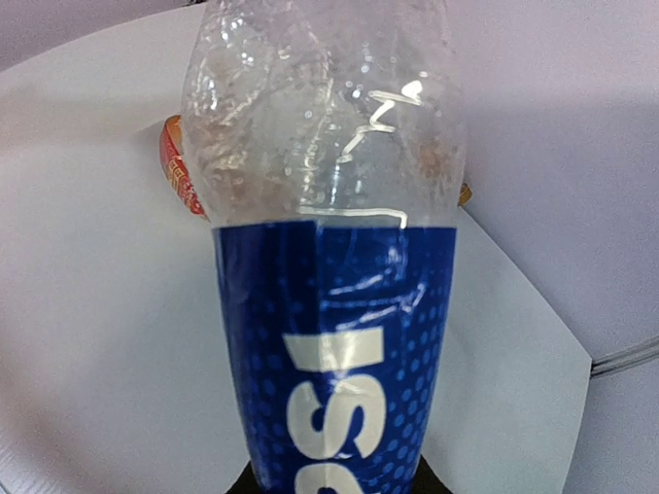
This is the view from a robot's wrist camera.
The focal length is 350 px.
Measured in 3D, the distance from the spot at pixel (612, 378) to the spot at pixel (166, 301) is 0.798m.
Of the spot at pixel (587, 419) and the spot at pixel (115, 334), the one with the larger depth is the spot at pixel (587, 419).
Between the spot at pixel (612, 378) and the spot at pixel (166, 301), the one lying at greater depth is the spot at pixel (612, 378).
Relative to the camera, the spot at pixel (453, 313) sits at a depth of 0.457m.
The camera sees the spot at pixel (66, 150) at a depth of 0.330m.
